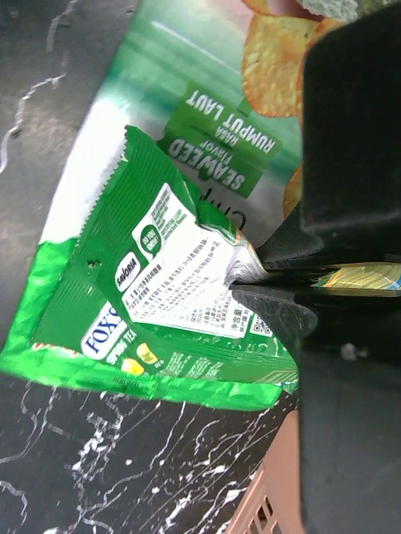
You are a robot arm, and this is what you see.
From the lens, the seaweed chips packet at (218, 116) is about 5 inches away.
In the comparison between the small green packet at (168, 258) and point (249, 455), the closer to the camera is the small green packet at (168, 258).
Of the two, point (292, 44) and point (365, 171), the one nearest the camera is point (365, 171).
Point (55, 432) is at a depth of 8 inches.
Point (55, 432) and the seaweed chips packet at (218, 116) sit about 8 inches from each other.
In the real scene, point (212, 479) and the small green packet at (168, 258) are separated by 10 inches, point to point.
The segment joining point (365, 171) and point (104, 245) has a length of 5 inches.
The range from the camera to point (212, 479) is 11 inches.
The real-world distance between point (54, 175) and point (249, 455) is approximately 10 inches.
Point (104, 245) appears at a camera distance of 6 inches.
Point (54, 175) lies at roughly 6 inches from the camera.
